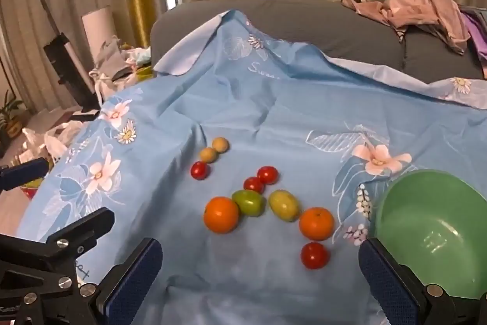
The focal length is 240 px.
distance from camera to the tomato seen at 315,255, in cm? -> Approx. 24.8cm
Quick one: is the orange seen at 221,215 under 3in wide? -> Yes
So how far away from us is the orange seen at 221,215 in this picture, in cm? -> Approx. 27.6cm
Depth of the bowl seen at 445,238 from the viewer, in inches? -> Approx. 10.1in
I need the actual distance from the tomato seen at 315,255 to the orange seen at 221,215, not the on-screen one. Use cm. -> Approx. 11.7cm
